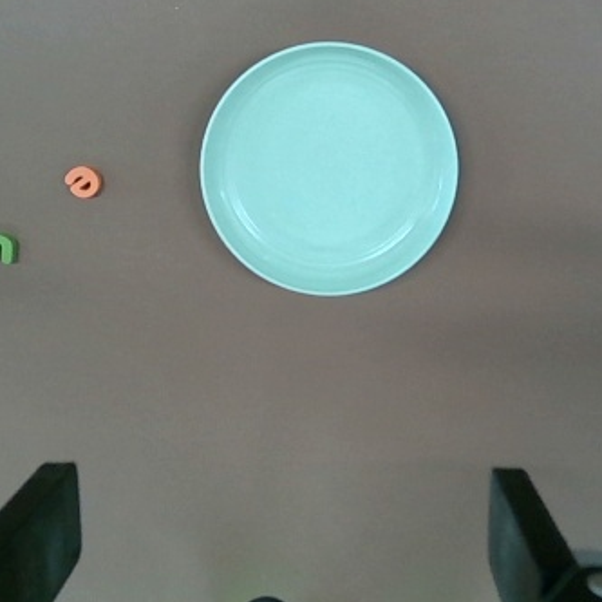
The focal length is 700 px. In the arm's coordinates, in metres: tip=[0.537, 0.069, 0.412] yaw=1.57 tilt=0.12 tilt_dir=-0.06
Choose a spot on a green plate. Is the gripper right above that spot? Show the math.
Green plate: pixel (329, 169)
Where the gripper would land: (321, 182)
Offset right in the image ≈ 0.007 m
Offset up in the image ≈ 0.011 m
Image right, in the arm's axes = (cos(yaw), sin(yaw)) = (cos(1.57), sin(1.57)) = (0.001, 1.000)
Image up, in the arm's axes = (-sin(yaw), cos(yaw)) = (-1.000, 0.001)
Move = offset right * image right + offset up * image up = 0.007 * (0.001, 1.000) + 0.011 * (-1.000, 0.001) = (-0.011, 0.007) m
Goal = tip + move = (0.537, 0.069) + (-0.011, 0.007) = (0.526, 0.076) m
Distance to move = sqrt((-0.011)^2 + 0.007^2) = 0.013 m
Lined up (within 0.02 m)? 0.013 < 0.02, so yes
